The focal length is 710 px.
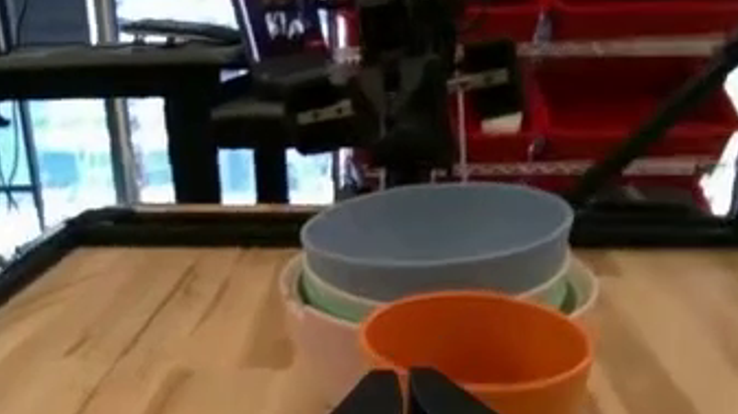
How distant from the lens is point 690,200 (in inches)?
32.83

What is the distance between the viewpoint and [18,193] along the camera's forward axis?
3363 millimetres

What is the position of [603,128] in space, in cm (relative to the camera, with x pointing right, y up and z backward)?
(64.7, 21.3, -203.8)

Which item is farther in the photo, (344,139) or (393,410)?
(344,139)

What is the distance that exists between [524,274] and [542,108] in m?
1.794

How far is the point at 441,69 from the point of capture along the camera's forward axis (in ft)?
1.927

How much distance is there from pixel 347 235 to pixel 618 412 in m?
0.204

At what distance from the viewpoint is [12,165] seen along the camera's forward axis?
3.358m

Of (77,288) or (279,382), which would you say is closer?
(279,382)

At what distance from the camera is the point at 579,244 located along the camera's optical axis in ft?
2.476

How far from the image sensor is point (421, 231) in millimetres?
457

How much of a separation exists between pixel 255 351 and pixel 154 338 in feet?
0.286

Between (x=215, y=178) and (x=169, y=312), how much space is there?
1.844 feet

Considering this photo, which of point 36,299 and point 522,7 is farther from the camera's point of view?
point 522,7

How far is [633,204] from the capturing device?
32.14 inches

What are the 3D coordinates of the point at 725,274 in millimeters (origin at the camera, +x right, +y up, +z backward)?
(333, -65, -677)

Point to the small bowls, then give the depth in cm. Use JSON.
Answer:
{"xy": [480, 366], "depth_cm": 29.0}

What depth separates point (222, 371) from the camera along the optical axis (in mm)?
493
